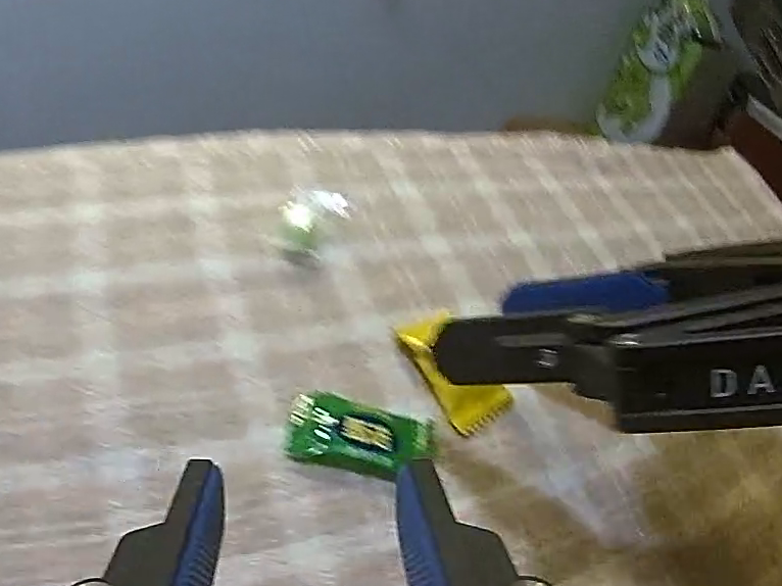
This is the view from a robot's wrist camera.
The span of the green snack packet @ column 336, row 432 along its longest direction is five centimetres.
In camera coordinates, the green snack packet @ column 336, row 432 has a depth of nineteen centimetres.
